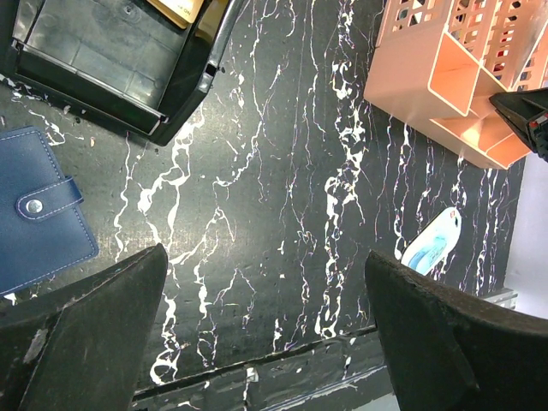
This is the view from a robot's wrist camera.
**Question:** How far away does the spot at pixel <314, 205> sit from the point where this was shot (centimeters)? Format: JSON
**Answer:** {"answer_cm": 40}

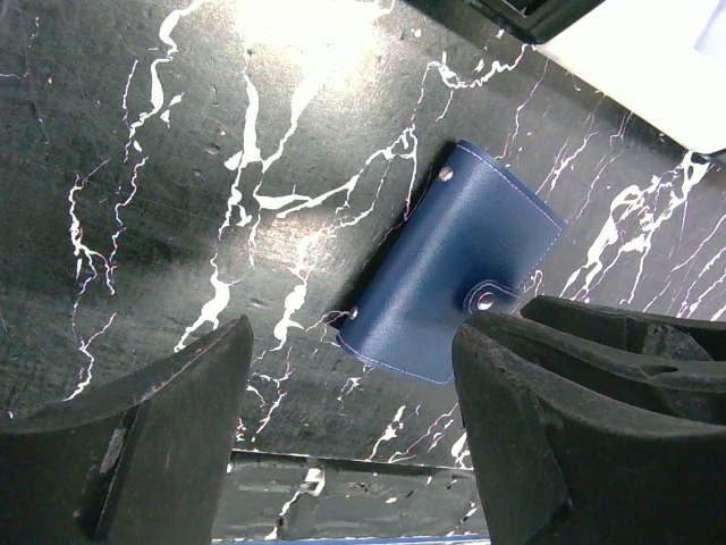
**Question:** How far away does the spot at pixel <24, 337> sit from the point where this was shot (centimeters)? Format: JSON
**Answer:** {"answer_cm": 16}

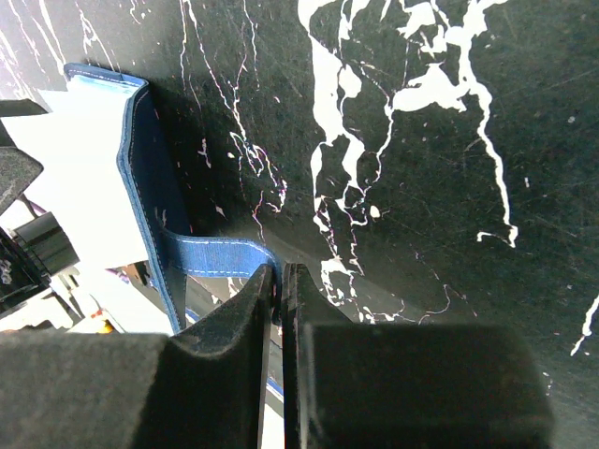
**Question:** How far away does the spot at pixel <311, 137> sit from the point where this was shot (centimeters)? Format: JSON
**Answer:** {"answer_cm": 13}

